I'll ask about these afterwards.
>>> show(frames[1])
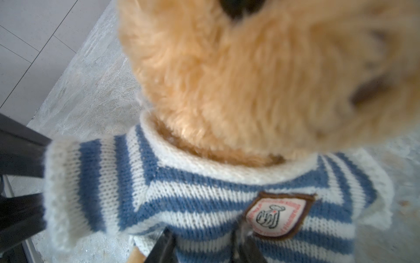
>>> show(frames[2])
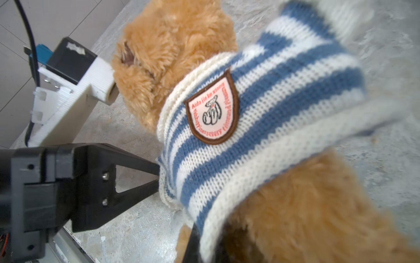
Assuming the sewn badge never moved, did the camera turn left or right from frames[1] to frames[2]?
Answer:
right
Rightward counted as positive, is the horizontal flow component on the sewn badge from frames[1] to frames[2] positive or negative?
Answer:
negative
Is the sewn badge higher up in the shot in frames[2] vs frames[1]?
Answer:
yes
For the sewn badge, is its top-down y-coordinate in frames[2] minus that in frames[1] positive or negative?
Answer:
negative
